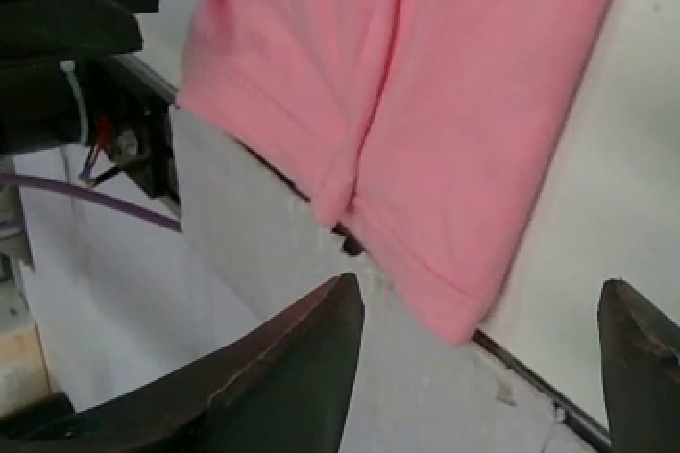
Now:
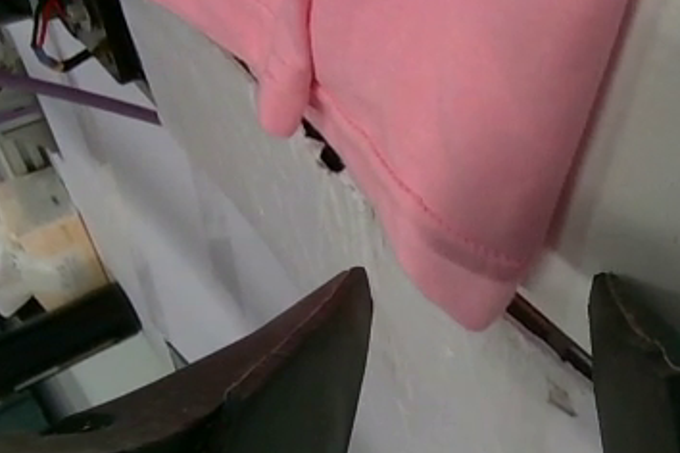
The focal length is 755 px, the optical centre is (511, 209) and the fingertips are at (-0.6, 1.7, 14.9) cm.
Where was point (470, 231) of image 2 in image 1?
[456, 280]
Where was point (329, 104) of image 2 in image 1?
[363, 208]
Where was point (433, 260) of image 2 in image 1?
[429, 302]
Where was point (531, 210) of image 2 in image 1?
[493, 267]
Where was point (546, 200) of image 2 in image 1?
[503, 264]
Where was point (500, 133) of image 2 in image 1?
[480, 221]
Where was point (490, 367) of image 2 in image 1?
[457, 383]
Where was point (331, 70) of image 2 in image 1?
[370, 186]
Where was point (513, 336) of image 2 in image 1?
[475, 354]
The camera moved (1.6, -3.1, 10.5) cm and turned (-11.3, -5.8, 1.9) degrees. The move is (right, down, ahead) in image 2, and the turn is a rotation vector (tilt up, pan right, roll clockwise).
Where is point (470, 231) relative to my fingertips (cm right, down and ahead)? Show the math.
In image 1: (456, 280)
Lens distortion: small
Without the rotation = (456, 280) rotated by (11.3, 5.8, -1.9) degrees = (533, 131)
Disparity in y = 131 - 231 = -100 px
Pixels from centre = 131 - 209 = -78 px
Depth = (focal length × move down - pixels from centre × move ahead) / disparity = (755 × (-3.1) - (-78) × 10.5) / (-100) = (-2340.5 - (-819)) / (-100) = -1521.5 / (-100) = 15.2 cm
Right of the camera = (x - centre x) × depth / focal length = (470 - 511) × 15.2 / 755 = -0.8 cm
Down from the camera = (y - centre y) × depth / focal length = (231 - 209) × 15.2 / 755 = 0.4 cm
From the fingertips = (right, down, depth) - fingertips = (-0.8, 0.4, 15.2) - (-0.6, 1.7, 14.9) = (-0.2, -1.3, 0.3) cm
Is that point where the fingertips would close? maybe
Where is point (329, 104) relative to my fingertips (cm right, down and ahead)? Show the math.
In image 1: (363, 208)
Lens distortion: small
Without the rotation = (363, 208) rotated by (11.3, 5.8, -1.9) degrees = (437, 62)
Disparity in x = 437 - 329 = 108 px
Pixels from centre = 437 - 511 = -74 px
Depth = (focal length × move right - pixels from centre × move ahead) / disparity = (755 × 1.6 - (-74) × 10.5) / 108 = (1208 - (-777)) / 108 = 1985 / 108 = 18.4 cm
Right of the camera = (x - centre x) × depth / focal length = (329 - 511) × 18.4 / 755 = -4.4 cm
Down from the camera = (y - centre y) × depth / focal length = (104 - 209) × 18.4 / 755 = -2.6 cm
From the fingertips = (right, down, depth) - fingertips = (-4.4, -2.6, 18.4) - (-0.6, 1.7, 14.9) = (-3.8, -4.3, 3.5) cm
Is that point where the fingertips would close? no
